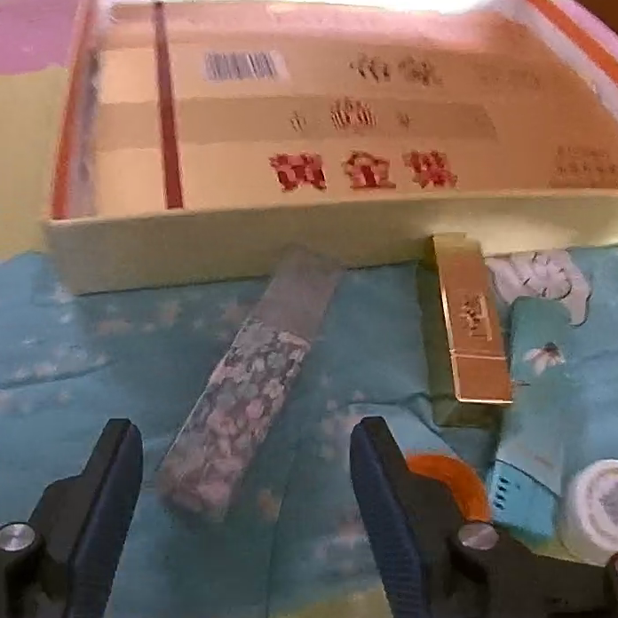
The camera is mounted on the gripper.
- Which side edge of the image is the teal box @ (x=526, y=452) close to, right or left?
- right
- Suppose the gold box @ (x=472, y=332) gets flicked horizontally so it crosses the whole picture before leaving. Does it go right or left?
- left
